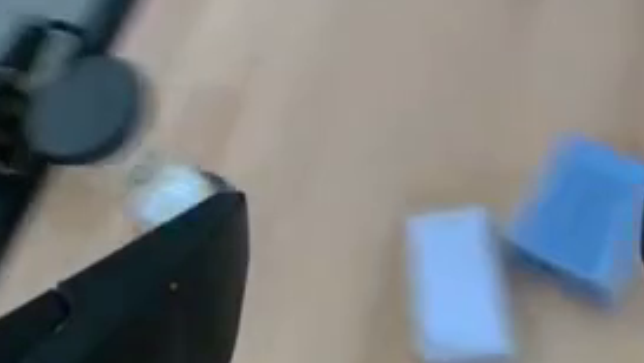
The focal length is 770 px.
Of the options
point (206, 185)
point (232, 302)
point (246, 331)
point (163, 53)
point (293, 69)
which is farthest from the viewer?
point (163, 53)

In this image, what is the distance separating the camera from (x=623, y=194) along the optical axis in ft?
0.973

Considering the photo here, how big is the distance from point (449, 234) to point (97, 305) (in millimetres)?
260

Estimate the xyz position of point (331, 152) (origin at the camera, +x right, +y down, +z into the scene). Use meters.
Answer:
(0.005, -0.015, 0.375)

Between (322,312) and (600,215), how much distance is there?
0.406ft

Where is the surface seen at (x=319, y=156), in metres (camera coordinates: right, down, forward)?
(-0.001, -0.013, 0.375)

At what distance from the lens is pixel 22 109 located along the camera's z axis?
0.399m

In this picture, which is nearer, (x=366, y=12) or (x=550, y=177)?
(x=550, y=177)

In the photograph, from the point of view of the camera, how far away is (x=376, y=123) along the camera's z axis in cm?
37.5

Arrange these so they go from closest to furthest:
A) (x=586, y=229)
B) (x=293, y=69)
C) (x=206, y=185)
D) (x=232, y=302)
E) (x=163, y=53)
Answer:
(x=232, y=302) < (x=586, y=229) < (x=206, y=185) < (x=293, y=69) < (x=163, y=53)

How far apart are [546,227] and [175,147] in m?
0.195

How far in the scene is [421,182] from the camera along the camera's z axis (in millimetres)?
355

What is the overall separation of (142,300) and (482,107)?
307mm

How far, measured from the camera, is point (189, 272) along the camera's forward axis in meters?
0.086

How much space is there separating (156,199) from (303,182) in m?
0.068

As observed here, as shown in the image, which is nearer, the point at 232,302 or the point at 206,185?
the point at 232,302

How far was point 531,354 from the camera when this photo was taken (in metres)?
0.306

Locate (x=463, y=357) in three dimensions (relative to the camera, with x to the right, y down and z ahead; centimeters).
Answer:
(5.5, 6.7, 30.2)

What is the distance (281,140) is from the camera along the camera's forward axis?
1.266ft

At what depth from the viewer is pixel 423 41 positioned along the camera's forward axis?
0.391m

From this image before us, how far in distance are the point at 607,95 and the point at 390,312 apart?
0.467 feet

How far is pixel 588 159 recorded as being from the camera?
1.008 feet

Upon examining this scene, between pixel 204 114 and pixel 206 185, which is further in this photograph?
pixel 204 114
